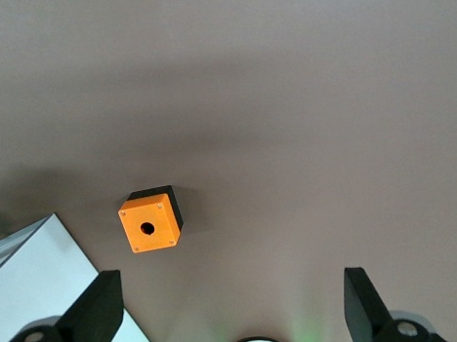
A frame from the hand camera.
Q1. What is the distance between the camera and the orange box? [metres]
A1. 0.574

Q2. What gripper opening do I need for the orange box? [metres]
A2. 0.090

